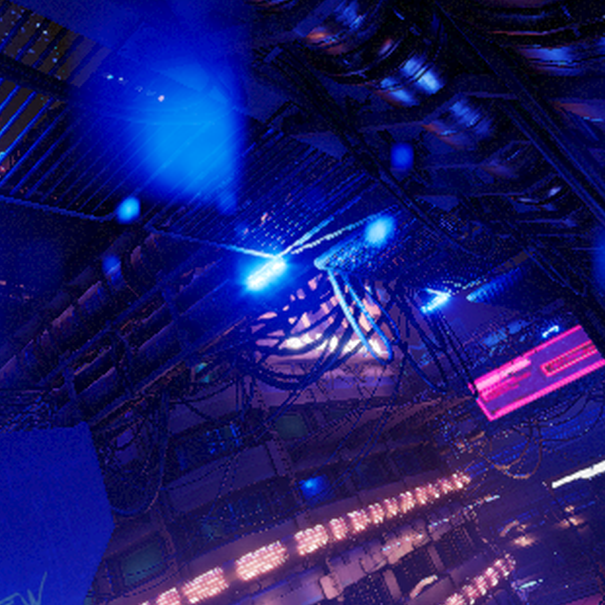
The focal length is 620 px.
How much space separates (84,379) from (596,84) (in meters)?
19.2

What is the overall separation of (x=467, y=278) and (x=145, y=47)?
12.1 meters

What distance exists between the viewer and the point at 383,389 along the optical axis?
3982 cm

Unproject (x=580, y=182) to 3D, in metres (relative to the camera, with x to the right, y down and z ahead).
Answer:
(2.53, -1.15, 5.98)

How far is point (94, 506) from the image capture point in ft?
52.3

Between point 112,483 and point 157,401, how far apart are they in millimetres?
12111

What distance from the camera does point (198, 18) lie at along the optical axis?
4692mm

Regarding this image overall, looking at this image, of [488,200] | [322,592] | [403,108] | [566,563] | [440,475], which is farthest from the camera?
[566,563]

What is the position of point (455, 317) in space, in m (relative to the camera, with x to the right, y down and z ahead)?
(18.79, 1.20, 82.20)

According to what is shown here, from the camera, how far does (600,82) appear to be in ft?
15.2

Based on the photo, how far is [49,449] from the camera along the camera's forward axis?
15.7 metres

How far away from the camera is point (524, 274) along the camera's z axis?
17.3 meters

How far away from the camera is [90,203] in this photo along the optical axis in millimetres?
17037

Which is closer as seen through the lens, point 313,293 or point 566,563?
point 313,293

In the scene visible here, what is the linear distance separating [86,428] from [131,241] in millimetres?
5841

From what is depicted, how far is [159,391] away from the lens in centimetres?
1884

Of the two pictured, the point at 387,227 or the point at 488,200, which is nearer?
the point at 488,200

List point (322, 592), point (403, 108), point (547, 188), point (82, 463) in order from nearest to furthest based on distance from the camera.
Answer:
point (403, 108) → point (547, 188) → point (82, 463) → point (322, 592)

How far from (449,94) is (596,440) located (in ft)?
209

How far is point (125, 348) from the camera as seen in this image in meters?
18.3

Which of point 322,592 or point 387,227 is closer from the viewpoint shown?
point 387,227

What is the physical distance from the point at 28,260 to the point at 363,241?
1242 centimetres

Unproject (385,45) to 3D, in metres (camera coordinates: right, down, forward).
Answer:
(0.59, -1.86, 4.37)
